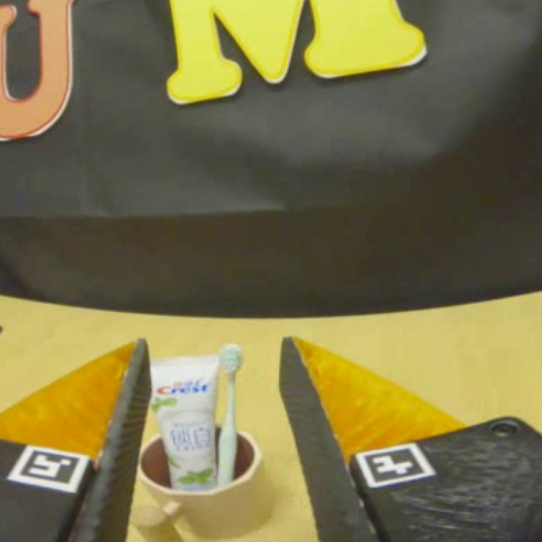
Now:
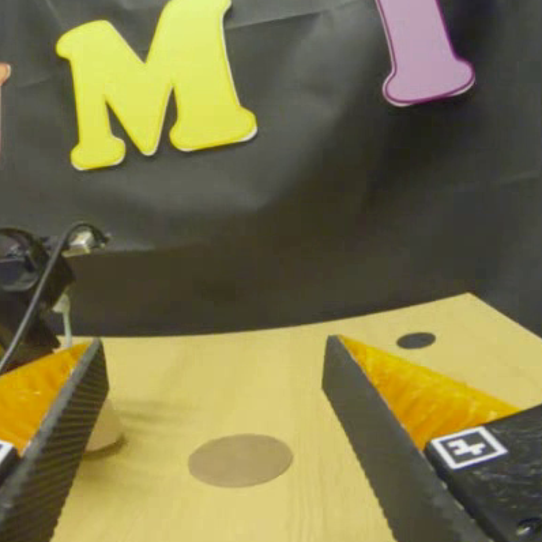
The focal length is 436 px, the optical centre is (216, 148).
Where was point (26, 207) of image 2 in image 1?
[109, 153]
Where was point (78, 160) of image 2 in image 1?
[176, 90]
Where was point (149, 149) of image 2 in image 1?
[275, 74]
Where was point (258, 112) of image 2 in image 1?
[425, 28]
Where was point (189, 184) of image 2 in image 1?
[332, 122]
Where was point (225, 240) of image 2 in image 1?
[382, 198]
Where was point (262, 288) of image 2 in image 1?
[420, 260]
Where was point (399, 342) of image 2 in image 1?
out of view
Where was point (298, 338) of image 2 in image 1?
[455, 321]
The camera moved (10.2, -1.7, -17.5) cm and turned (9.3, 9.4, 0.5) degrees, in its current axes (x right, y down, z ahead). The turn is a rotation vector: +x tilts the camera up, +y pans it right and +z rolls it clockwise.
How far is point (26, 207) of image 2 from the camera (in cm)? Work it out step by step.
Match in image 1: (109, 153)
Lens distortion: too large to triangulate
Depth by eye ≈ 76.4 cm
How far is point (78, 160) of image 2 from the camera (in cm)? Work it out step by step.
Match in image 1: (176, 90)
Lens distortion: too large to triangulate
Depth by eye ≈ 75.8 cm
